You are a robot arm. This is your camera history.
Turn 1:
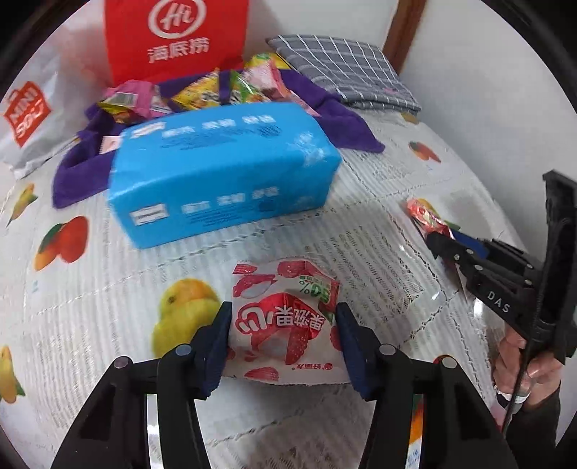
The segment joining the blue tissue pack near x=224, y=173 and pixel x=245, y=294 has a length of 69 millimeters.
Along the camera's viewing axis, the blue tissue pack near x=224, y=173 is 119 millimeters out.
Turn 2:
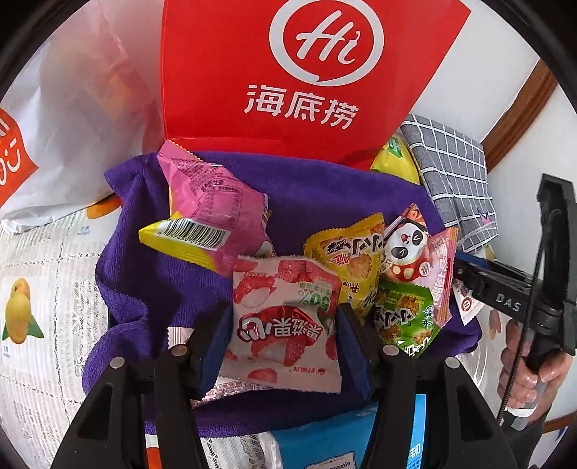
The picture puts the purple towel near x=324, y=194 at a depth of 221 millimeters.
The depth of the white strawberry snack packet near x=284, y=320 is 109 millimeters.
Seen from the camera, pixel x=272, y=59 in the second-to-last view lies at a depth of 201 millimeters.
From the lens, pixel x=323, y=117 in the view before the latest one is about 204 millimeters away.
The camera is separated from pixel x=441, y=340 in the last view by 170 millimeters.
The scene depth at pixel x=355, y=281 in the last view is 136 millimeters.
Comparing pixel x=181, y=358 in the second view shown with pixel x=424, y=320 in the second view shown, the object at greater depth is pixel x=424, y=320 in the second view shown.
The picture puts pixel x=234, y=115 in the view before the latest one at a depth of 138 millimeters.
